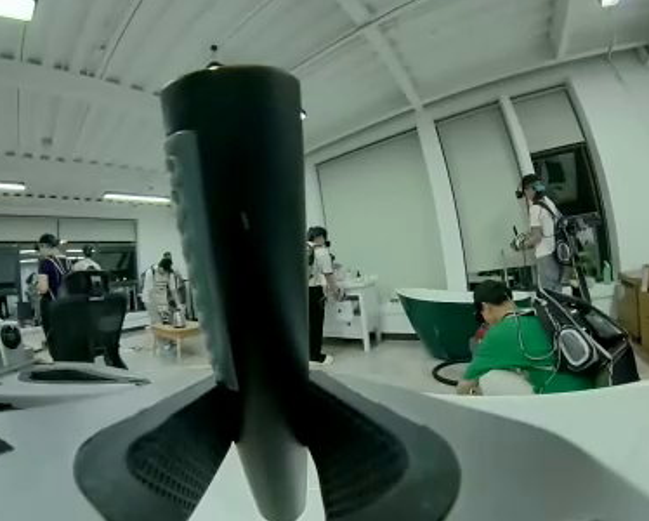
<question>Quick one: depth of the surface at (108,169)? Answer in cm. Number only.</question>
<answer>309.9</answer>
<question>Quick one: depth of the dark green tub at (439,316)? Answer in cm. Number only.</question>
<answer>239.4</answer>
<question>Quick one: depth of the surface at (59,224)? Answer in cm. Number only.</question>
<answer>334.8</answer>
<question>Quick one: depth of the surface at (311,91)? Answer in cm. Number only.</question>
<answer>262.7</answer>
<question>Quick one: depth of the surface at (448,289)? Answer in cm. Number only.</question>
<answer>301.3</answer>
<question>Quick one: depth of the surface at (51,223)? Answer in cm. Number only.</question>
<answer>333.3</answer>
